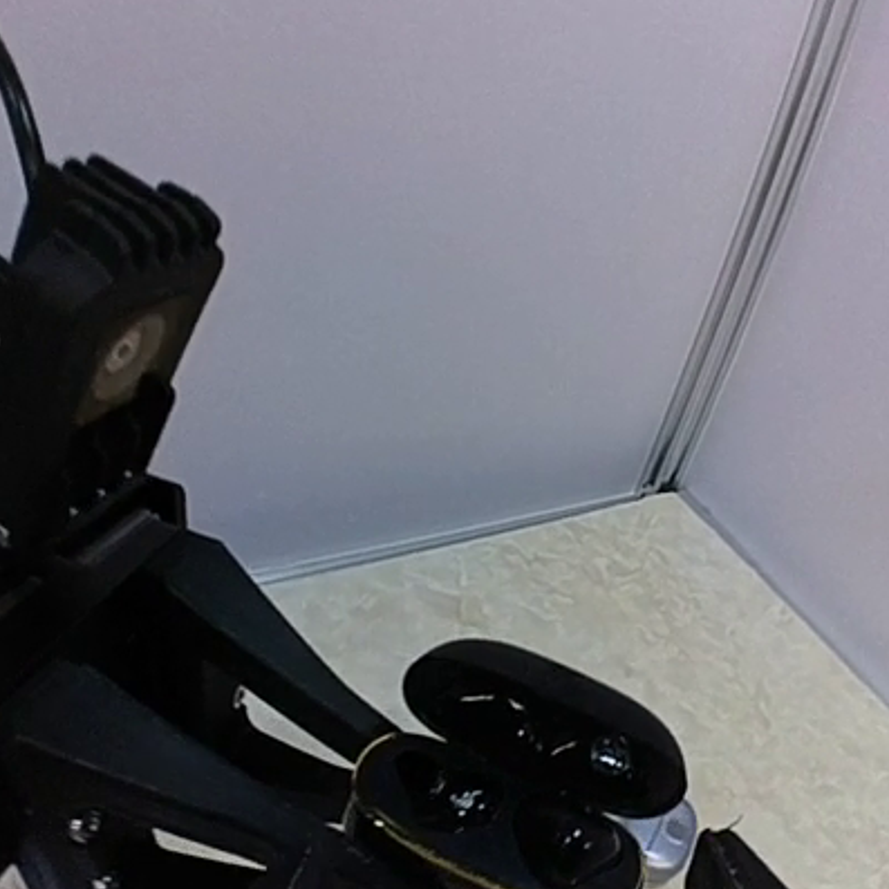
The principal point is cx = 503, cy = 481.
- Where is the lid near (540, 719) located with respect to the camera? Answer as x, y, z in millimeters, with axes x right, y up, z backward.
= (7, -41, -127)
